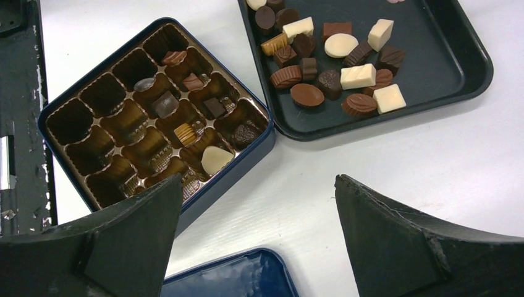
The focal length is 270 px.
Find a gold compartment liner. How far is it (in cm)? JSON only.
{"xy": [122, 151], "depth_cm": 26.3}
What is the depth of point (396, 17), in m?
0.33
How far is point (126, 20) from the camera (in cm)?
36.9
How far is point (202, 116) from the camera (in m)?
0.27
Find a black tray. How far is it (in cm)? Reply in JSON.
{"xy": [444, 75], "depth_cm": 30.5}
